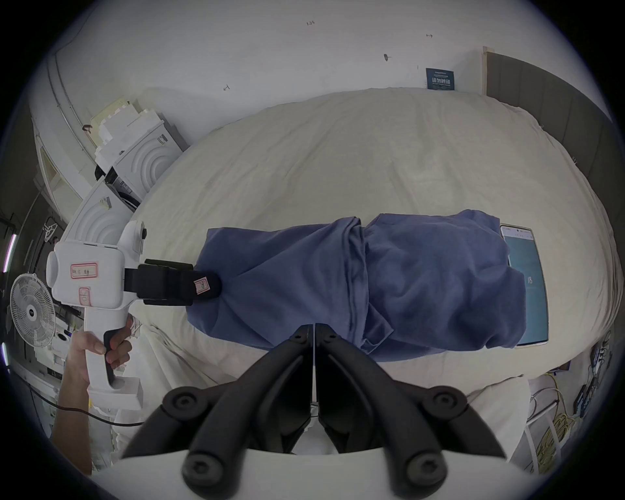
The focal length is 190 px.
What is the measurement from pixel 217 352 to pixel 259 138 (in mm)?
615

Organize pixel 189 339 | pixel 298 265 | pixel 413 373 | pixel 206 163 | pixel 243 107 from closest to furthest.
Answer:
pixel 413 373 → pixel 298 265 → pixel 189 339 → pixel 206 163 → pixel 243 107

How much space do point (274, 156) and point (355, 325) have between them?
1.352 ft

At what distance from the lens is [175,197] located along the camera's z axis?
51.9 centimetres

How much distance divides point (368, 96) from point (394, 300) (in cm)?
81.7

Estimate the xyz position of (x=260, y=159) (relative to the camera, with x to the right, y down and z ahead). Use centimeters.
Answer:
(-13.4, -23.6, 43.0)

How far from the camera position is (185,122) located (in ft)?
3.331

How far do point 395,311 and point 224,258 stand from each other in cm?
21.6

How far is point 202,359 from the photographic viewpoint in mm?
225

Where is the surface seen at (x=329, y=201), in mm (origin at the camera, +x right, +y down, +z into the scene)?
(26, -76, 277)

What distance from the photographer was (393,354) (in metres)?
0.147

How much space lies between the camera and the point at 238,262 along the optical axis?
0.753 feet

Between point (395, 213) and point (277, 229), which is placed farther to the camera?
point (277, 229)

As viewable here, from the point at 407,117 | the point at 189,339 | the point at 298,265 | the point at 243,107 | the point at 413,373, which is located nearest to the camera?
the point at 413,373

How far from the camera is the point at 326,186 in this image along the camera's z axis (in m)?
0.296

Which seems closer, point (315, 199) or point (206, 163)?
point (315, 199)

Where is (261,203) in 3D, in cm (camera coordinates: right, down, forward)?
(-9.2, -8.6, 32.2)

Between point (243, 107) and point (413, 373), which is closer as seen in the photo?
point (413, 373)

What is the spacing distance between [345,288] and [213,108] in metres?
1.485

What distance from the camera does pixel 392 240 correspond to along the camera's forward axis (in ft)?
0.623

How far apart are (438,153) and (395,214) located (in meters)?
0.204

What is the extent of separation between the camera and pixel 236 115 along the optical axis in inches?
38.81

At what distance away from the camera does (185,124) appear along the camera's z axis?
40.56 inches
